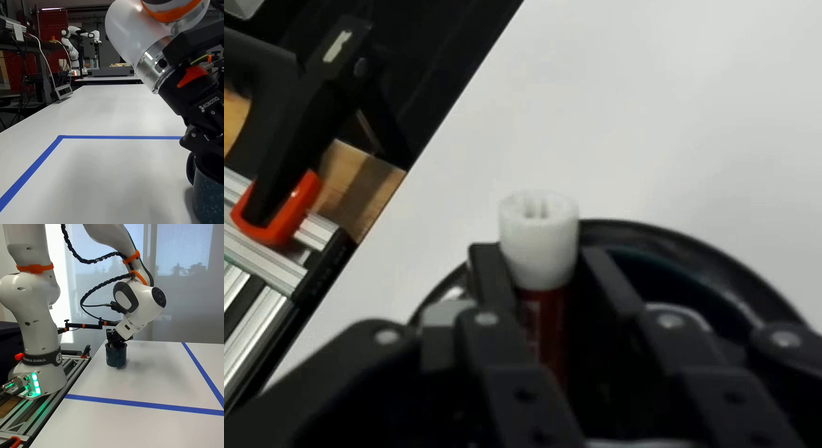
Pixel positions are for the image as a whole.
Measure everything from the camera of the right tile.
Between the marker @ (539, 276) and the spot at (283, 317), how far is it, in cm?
15.2 centimeters

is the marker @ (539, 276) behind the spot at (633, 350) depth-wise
Yes

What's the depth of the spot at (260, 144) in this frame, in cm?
31.8 centimeters

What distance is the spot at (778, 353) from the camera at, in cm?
12.5 centimeters

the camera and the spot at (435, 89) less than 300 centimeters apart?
Yes

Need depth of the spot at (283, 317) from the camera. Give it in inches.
11.0 inches

